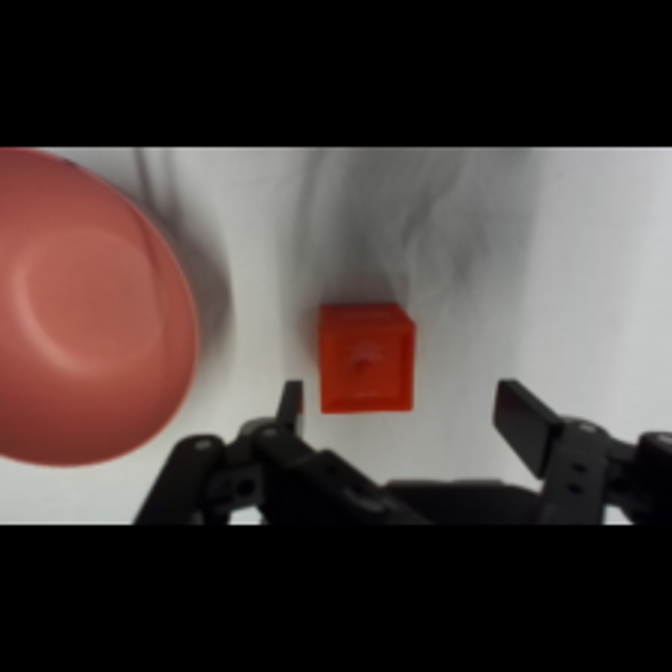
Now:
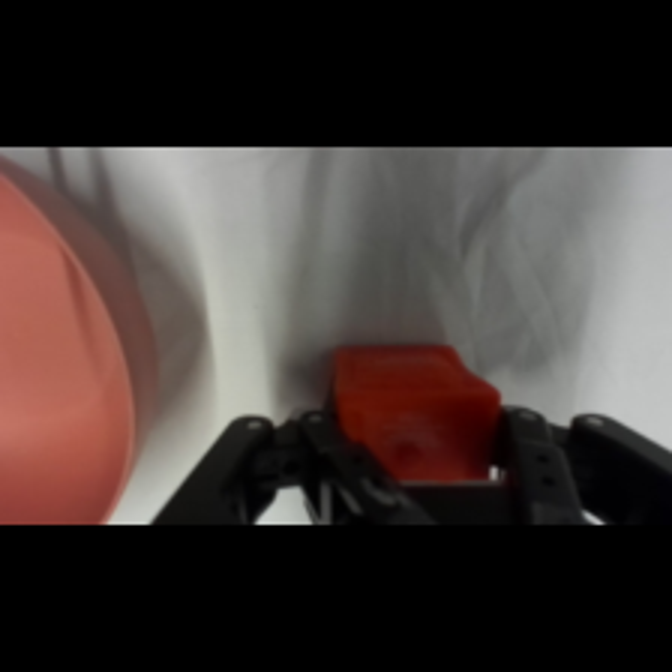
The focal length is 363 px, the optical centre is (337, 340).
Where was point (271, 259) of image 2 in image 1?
[277, 247]
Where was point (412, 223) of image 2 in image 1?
[372, 224]
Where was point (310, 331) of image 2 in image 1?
[303, 297]
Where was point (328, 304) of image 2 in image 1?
[316, 278]
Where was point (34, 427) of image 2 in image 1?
[107, 365]
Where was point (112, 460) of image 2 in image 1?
[168, 384]
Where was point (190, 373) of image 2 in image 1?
[219, 326]
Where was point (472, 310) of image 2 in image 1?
[413, 284]
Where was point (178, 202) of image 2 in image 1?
[213, 207]
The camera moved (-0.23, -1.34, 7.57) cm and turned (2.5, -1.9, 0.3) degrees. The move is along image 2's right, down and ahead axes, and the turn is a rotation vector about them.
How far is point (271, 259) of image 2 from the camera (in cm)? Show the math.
Match in image 1: (277, 247)
Lens distortion: small
With the camera's turn undone = (277, 247) rotated by (-2.5, 1.9, -0.3) degrees = (289, 264)
Disparity in x = 289 − 271 = 18 px
Pixels from centre = 289 − 337 = -48 px
Depth = (focal length × move right − pixels from centre × move ahead) ÷ disparity = (363 × (-0.23) − (-48) × 7.57) ÷ 18 = (-83.49 − (-363.36)) ÷ 18 = 279.87 ÷ 18 = 15.5 cm
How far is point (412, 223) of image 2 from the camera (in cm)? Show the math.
Match in image 1: (372, 224)
Lens distortion: small
With the camera's turn undone = (372, 224) rotated by (-2.5, 1.9, -0.3) degrees = (383, 241)
Disparity in x = 383 − 412 = -29 px
Pixels from centre = 383 − 337 = 46 px
Depth = (focal length × move right − pixels from centre × move ahead) ÷ disparity = (363 × (-0.23) − 46 × 7.57) ÷ (-29) = (-83.49 − 348.22) ÷ (-29) = -431.71 ÷ (-29) = 14.9 cm
